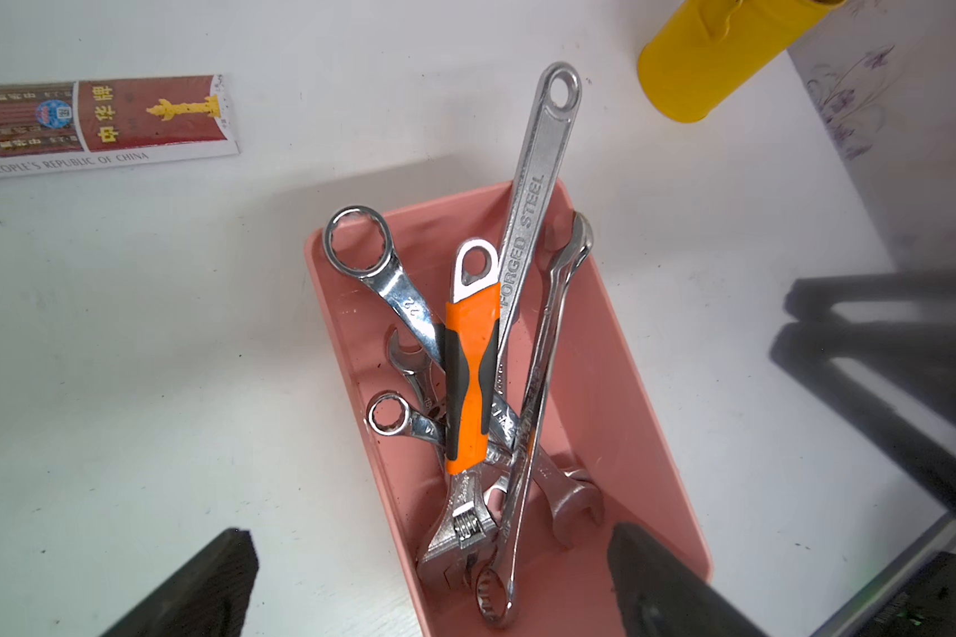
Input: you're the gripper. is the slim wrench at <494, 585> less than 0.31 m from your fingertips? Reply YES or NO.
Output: YES.
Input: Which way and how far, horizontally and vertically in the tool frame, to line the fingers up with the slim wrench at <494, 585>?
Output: Right: 0.036 m / down: 0.144 m.
